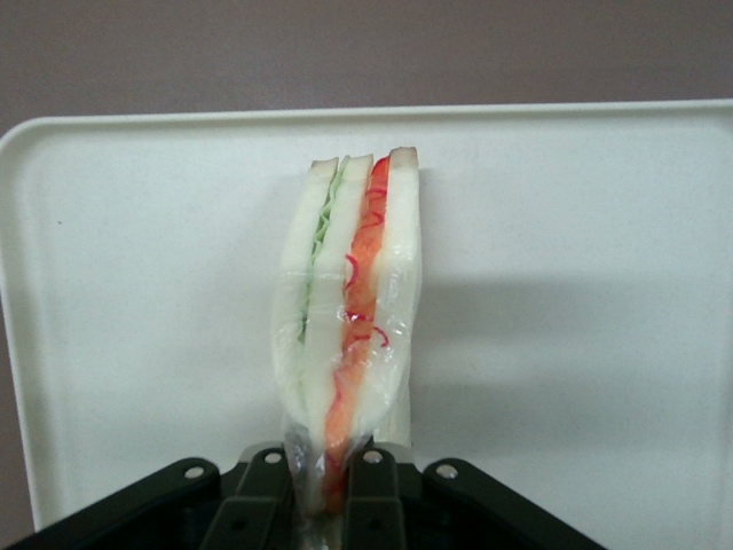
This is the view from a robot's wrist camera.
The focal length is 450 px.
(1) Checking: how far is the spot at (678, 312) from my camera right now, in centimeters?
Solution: About 22.6 centimeters
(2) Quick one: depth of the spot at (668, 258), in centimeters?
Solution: About 22.2 centimeters
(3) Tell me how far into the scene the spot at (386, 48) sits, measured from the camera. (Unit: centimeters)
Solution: About 21.0 centimeters
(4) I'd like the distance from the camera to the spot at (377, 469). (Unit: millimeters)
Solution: About 112 millimeters
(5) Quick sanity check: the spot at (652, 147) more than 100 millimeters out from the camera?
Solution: Yes
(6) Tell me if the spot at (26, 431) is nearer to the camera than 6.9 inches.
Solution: No
